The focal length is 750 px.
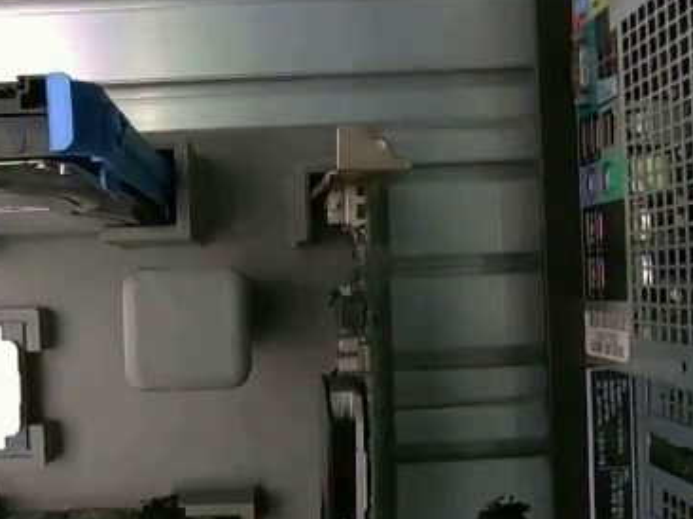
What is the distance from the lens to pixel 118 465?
30.1cm

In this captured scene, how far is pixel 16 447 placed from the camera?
0.29 metres

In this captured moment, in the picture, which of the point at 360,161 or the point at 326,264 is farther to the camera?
the point at 326,264

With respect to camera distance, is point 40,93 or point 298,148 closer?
point 40,93

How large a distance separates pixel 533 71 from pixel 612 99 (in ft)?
0.17

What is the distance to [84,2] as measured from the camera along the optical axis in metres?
0.32

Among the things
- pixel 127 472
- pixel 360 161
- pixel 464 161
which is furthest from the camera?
pixel 464 161

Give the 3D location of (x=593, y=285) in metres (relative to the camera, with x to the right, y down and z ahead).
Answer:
(0.097, 0.010, 0.302)

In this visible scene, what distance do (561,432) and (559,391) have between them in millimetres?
17

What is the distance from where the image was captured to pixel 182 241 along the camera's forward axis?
0.28m

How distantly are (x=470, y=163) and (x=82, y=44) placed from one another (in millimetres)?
172

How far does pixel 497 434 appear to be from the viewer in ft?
1.05

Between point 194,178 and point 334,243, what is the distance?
64 mm

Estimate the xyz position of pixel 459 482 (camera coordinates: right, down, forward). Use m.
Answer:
(0.048, 0.096, 0.319)

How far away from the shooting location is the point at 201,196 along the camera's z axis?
294 millimetres

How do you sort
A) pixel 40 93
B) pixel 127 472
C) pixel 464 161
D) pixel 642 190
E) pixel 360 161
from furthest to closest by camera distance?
pixel 464 161
pixel 127 472
pixel 642 190
pixel 360 161
pixel 40 93

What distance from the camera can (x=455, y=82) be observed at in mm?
324

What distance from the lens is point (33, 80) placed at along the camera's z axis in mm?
161

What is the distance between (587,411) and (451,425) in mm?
55

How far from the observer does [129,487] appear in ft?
0.99

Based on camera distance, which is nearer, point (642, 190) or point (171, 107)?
point (642, 190)

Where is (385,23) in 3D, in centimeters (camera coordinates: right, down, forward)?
(1.6, -9.9, 32.3)

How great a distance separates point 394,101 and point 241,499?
0.18 meters
